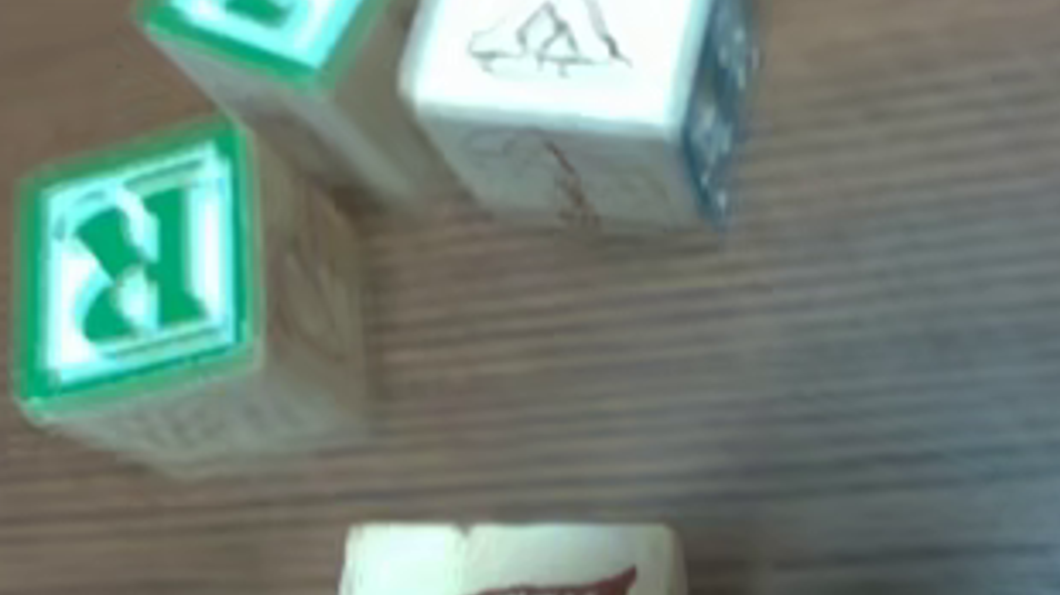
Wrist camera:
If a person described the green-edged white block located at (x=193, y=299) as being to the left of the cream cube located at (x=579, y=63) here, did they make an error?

no

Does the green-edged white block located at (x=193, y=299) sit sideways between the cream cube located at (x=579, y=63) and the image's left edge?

yes

